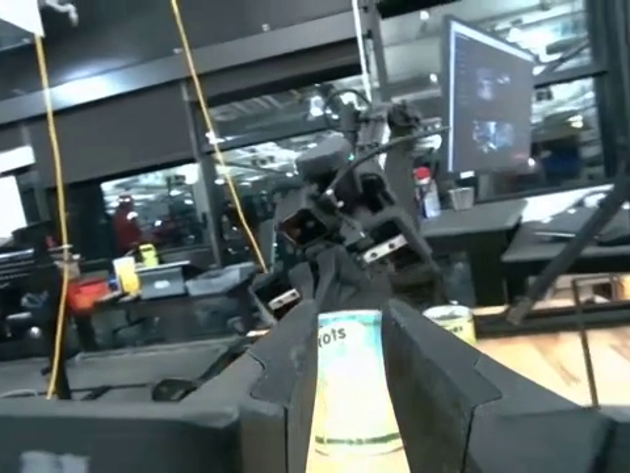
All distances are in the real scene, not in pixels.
Going straight from the spot at pixel x=150, y=342 to the spot at pixel x=315, y=158 covers 3.7 m.
The camera is separated from the spot at pixel x=150, y=342 by 3.7 m.
The vector from the spot at pixel x=521, y=367 to the spot at pixel x=101, y=76 has a length of 3.8 m.
The real-world distance between the spot at pixel x=457, y=125 and the spot at pixel x=173, y=180 is approximately 3.0 m.
